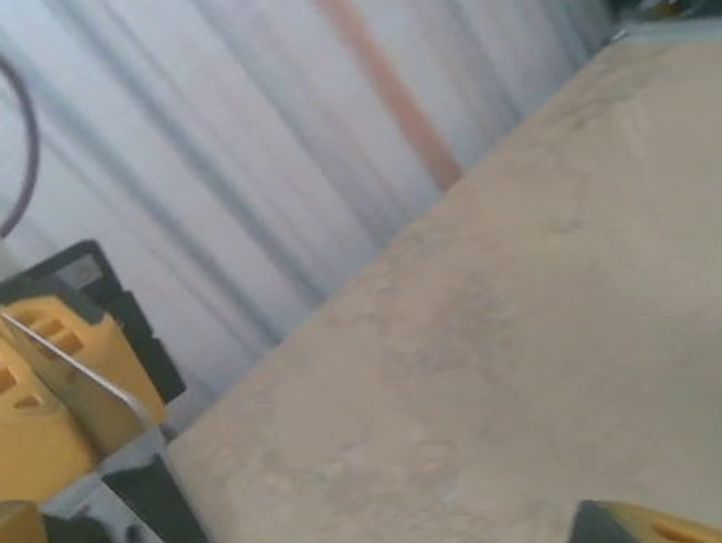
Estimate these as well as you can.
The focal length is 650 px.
<question>For this image, determine the depth of the spot at [77, 131]. [inches] Roughly is fine. Answer in a sentence.</question>
<answer>I'd estimate 25in.</answer>
<question>For this image, determine the depth of the spot at [330, 164]. [inches] Roughly is fine. Answer in a sentence.</question>
<answer>I'd estimate 30in.</answer>
<question>For this image, determine the depth of the spot at [89, 280]. [inches] Roughly is fine. Answer in a sentence.</question>
<answer>I'd estimate 9in.</answer>
